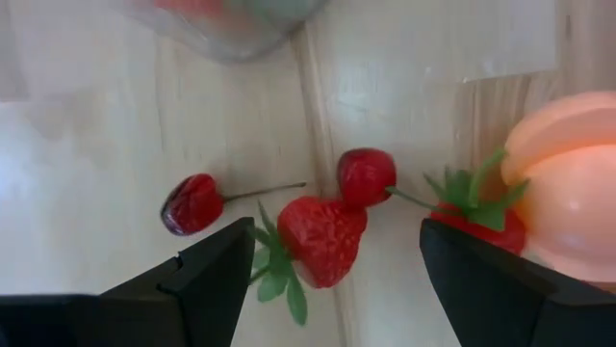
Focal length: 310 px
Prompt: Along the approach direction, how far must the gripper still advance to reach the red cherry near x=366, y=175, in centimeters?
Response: 0.7 centimeters

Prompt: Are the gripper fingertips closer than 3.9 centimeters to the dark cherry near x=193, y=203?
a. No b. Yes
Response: a. No

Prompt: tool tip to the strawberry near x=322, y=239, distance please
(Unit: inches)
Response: 0.3 inches

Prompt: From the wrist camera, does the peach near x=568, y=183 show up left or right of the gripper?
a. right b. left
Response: a. right

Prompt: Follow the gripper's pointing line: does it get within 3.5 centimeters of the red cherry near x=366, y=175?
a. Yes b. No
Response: a. Yes

